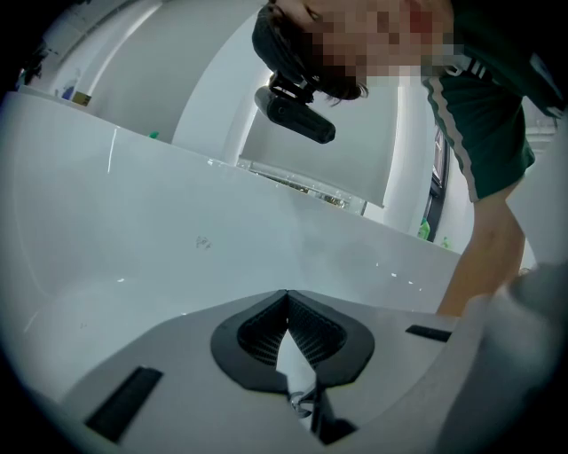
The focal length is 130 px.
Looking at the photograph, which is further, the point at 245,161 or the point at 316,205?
the point at 245,161

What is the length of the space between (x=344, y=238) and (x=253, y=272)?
0.751 feet

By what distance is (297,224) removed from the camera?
0.296 meters

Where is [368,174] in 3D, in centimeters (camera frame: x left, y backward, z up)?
(-41.1, -57.0, 26.1)

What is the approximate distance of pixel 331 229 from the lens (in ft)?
0.974

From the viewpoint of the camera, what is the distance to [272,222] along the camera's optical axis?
29.6 centimetres

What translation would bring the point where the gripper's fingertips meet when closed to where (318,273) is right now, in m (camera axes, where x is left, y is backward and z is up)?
(-0.071, -0.193, -0.056)

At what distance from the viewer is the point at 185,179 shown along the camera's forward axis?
281 millimetres

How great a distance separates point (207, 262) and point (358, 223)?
0.380 meters

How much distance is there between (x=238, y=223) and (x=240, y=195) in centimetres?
6.5

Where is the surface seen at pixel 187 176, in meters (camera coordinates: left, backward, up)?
(0.242, -0.280, 0.128)

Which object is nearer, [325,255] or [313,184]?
[325,255]

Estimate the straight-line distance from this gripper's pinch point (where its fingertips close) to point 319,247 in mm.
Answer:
204

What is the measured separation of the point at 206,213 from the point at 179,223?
8.4 cm

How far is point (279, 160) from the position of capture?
1.699 ft

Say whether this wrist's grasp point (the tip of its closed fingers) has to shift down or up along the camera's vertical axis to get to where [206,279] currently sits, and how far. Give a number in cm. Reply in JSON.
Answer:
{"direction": "down", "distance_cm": 8.1}

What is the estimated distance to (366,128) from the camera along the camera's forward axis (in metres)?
0.518

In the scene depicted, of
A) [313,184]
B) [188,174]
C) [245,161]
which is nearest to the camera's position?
[188,174]

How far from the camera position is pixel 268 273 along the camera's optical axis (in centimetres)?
30.5

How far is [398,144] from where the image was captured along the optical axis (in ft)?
1.763

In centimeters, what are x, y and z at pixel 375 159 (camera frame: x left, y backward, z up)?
(-45.8, -55.7, 34.4)

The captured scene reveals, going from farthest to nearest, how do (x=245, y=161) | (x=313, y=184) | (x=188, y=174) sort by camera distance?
1. (x=313, y=184)
2. (x=245, y=161)
3. (x=188, y=174)

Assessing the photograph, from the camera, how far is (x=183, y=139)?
1.037 feet

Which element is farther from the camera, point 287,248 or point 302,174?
point 302,174

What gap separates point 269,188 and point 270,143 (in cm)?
33.8

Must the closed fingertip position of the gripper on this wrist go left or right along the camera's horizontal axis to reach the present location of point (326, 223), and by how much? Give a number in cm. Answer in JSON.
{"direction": "right", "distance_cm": 8.5}

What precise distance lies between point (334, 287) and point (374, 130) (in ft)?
2.494
